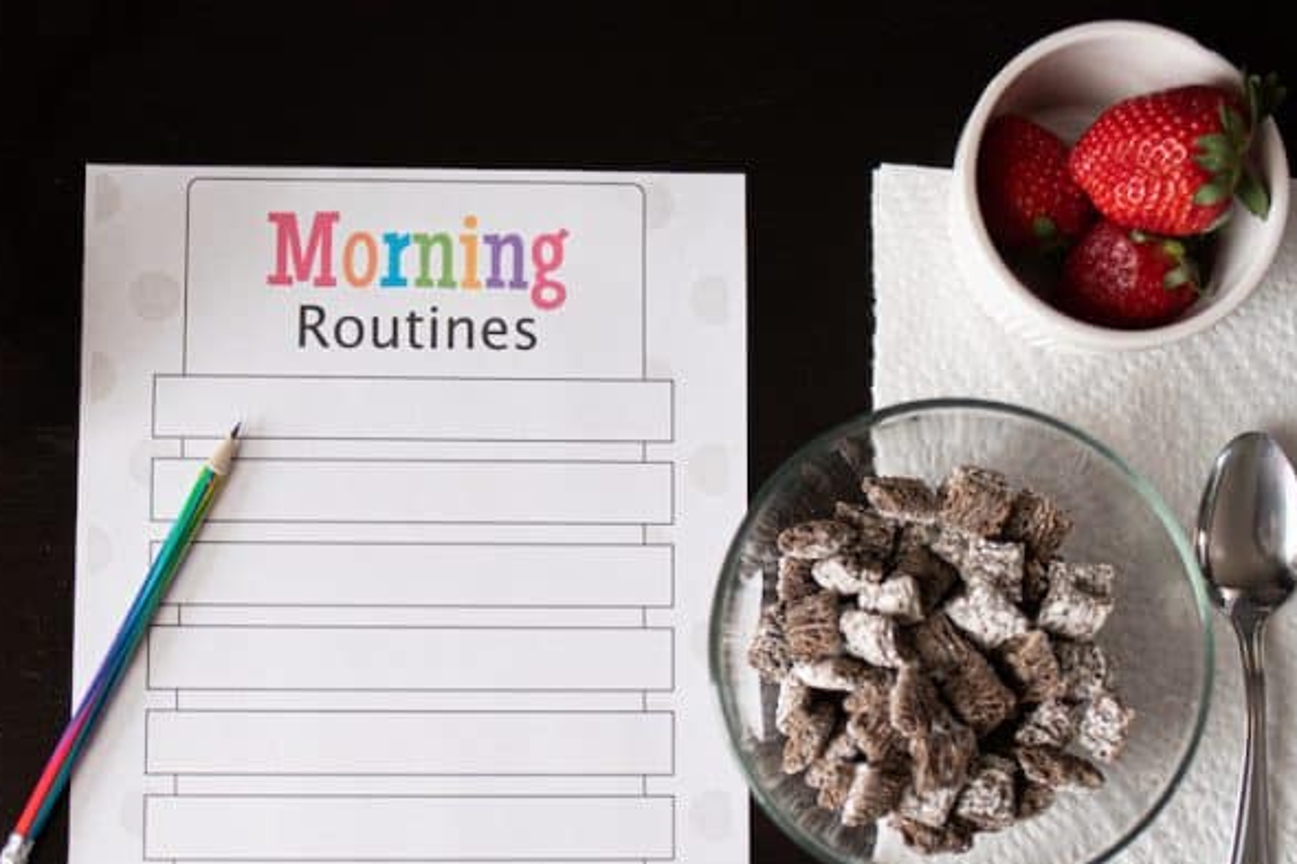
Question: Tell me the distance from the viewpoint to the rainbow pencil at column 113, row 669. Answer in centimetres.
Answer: The camera is 63 centimetres from the rainbow pencil at column 113, row 669.

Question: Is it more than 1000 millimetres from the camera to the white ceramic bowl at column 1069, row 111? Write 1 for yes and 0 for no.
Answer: 0

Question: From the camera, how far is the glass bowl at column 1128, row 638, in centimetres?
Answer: I'd estimate 61 centimetres.

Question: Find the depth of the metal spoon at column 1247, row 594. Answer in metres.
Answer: It's 0.63 metres away.

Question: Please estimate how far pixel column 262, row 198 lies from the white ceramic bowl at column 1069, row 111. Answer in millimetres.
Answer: Roughly 260 millimetres in a straight line.

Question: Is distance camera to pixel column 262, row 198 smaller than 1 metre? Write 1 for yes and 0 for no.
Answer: 1

